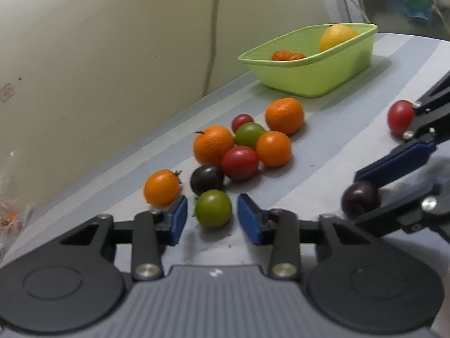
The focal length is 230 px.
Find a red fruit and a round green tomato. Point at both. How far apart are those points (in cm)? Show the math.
Red fruit: pixel (400, 116), depth ~ 13.9 cm
Round green tomato: pixel (213, 208), depth ~ 15.5 cm
Gap in the image plane ~ 16.1 cm
Depth gap = 15.5 - 13.9 = 1.6 cm
Total distance = sqrt(gap in the image plane**2 + depth gap**2) = sqrt(16.1**2 + 1.6**2) = 16.2 cm
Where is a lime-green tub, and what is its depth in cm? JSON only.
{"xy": [310, 79], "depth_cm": 23.5}
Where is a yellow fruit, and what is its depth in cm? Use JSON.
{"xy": [337, 35], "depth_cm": 24.5}
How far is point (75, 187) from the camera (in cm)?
35.8
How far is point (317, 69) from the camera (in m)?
0.223
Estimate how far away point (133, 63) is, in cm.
37.8
